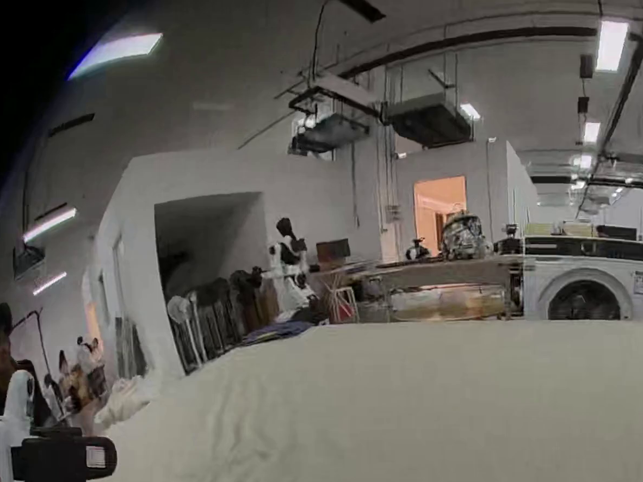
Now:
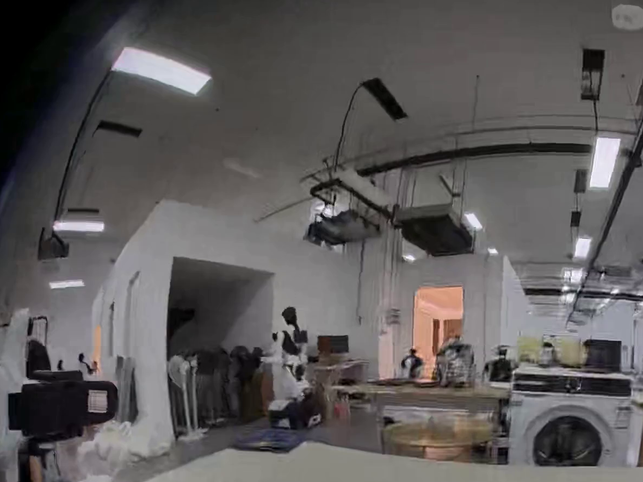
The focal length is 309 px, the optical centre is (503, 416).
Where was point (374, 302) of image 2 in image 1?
[371, 202]
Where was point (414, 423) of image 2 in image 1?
[424, 303]
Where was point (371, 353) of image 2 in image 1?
[374, 253]
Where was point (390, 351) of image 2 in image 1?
[393, 247]
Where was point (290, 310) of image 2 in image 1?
[284, 221]
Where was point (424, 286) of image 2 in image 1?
[423, 180]
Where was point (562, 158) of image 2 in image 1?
[564, 42]
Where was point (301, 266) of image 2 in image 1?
[289, 180]
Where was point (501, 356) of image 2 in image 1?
[510, 235]
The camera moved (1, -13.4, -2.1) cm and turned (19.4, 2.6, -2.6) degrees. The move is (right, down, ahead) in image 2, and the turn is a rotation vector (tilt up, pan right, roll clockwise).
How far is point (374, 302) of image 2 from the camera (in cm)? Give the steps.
Same point in image 1: (371, 202)
Lens distortion: too large to triangulate
Depth by eye ≈ 575.1 cm
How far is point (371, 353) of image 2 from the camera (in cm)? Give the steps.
Same point in image 1: (374, 253)
Lens distortion: too large to triangulate
Depth by eye ≈ 590.6 cm
